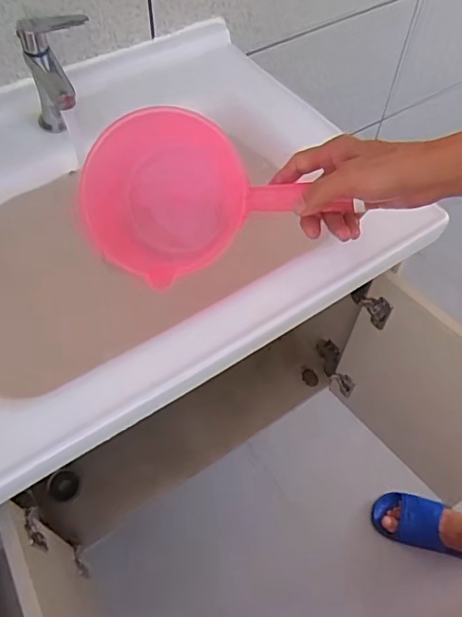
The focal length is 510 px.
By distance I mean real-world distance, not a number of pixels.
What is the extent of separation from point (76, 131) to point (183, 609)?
956 millimetres

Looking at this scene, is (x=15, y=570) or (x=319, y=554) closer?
(x=15, y=570)

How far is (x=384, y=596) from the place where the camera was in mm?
1124

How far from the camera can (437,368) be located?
0.89 m

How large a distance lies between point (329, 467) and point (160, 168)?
2.831ft

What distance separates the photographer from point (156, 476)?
86.6 centimetres

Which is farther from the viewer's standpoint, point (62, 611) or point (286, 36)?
point (62, 611)

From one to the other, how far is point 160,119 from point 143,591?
96.3cm

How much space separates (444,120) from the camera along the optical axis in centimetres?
140.4

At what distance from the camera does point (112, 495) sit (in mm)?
824

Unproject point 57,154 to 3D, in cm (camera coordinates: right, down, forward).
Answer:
(-22.6, -20.0, 64.7)

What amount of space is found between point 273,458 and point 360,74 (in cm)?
85.7

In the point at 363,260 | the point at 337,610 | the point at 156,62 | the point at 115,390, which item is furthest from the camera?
the point at 337,610

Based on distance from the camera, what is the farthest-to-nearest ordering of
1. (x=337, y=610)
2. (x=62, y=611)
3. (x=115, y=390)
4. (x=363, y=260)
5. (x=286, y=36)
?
(x=337, y=610), (x=62, y=611), (x=286, y=36), (x=363, y=260), (x=115, y=390)

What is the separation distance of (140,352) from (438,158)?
0.31 meters

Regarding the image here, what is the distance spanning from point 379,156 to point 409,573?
1032mm

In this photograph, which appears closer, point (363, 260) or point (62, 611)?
point (363, 260)

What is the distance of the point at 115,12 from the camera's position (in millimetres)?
652

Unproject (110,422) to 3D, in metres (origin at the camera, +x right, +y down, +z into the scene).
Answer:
(-0.105, 0.099, 0.445)

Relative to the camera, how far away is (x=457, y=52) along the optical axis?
4.000 feet

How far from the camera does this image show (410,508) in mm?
1146

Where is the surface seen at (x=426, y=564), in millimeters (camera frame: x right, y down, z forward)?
(422, 553, 1141)

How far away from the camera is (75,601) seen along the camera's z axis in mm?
1016
